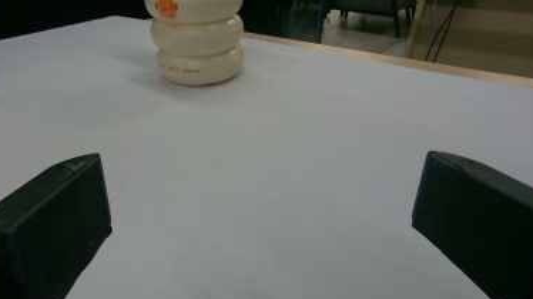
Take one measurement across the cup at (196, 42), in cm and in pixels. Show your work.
Actual size ≈ 9.2 cm
Endpoints: (154, 42), (240, 42)
Size in the image = 240 - 154 = 86 px
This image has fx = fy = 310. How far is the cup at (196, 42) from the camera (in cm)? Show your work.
Distance = focal length * actual size / size in the image = 310 * 9.2 / 86 = 33.2 cm
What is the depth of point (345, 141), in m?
0.249
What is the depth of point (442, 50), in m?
1.294
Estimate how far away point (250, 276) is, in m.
0.154
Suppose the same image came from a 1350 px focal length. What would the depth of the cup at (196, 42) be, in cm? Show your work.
Distance = focal length * actual size / size in the image = 1350 * 9.2 / 86 = 144.4 cm
